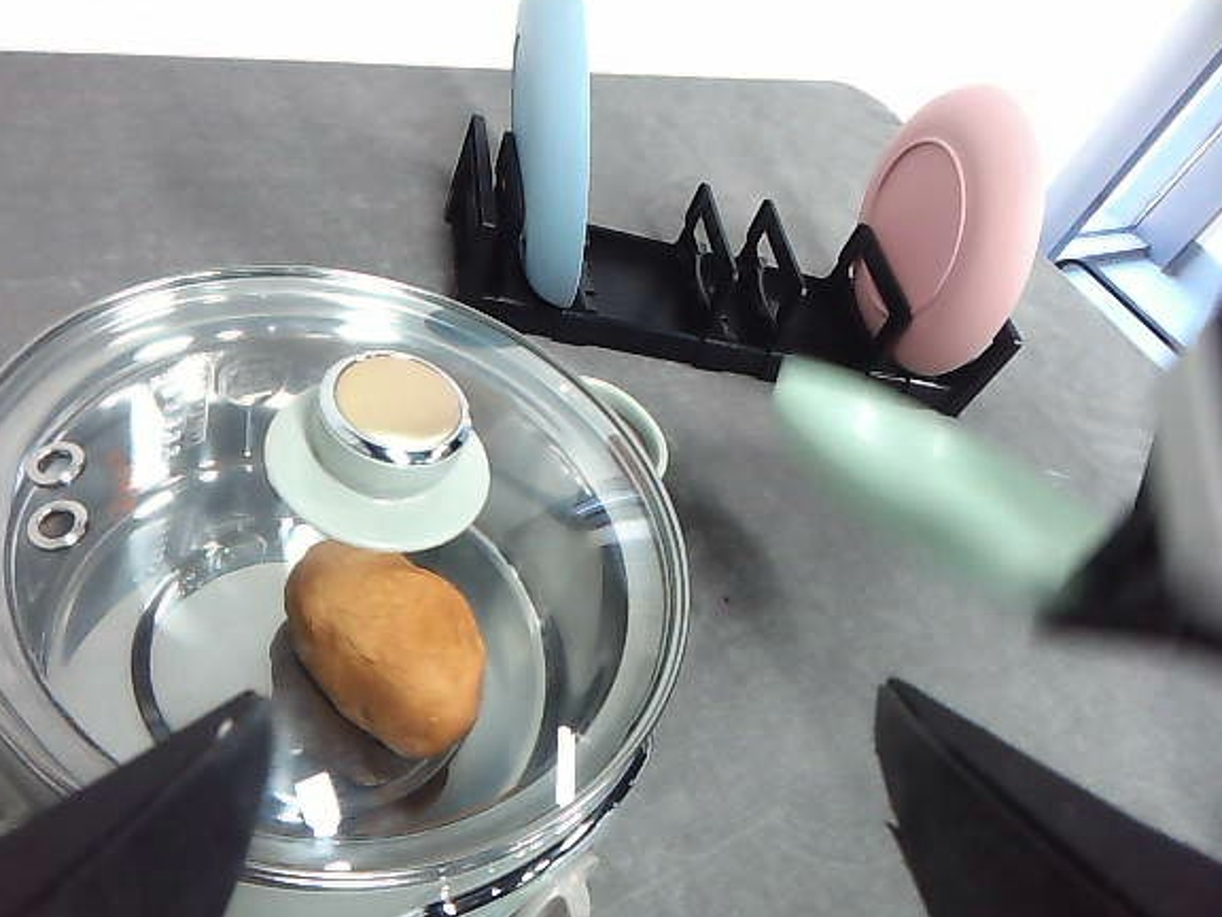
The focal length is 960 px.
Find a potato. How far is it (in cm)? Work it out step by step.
Position in the image: (387, 637)
Opposite edges: (291, 577), (478, 705)
Span in pixels = sqrt((478 - 291)^2 + (705 - 577)^2) = 227 px
True span: about 8.6 cm
Depth = focal length * true span / span in pixels = 960 * 8.6 / 227 = 36.4 cm
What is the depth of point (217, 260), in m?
0.590
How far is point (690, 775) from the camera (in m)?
0.473
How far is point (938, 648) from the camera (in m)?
0.590
